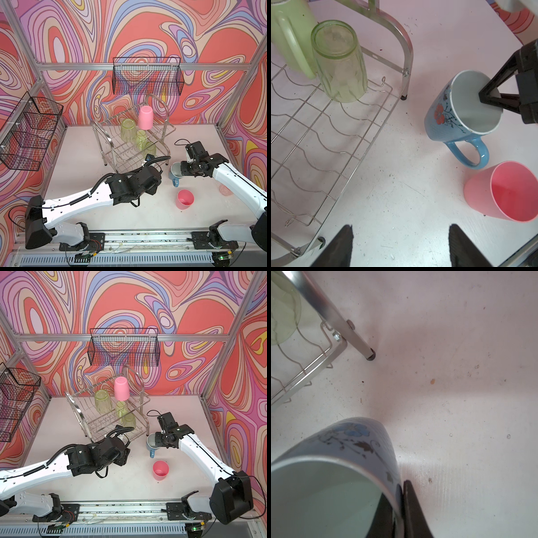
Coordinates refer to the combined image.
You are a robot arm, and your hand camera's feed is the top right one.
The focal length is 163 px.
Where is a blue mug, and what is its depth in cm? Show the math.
Pixel: (445, 120)
Edge pixels: (439, 93), (491, 132)
Size in pixels = sqrt((491 - 439)^2 + (132 - 93)^2) = 65 px
True size: about 8.1 cm
Depth = focal length * true size / size in pixels = 163 * 8.1 / 65 = 20.3 cm
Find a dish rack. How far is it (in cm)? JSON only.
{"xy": [408, 47], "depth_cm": 25.4}
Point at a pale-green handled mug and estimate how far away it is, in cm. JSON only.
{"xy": [285, 30], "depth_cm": 22.7}
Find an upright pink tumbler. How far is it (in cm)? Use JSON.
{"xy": [504, 193], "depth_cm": 29.8}
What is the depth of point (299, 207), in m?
0.28
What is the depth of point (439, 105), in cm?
21.7
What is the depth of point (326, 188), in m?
0.30
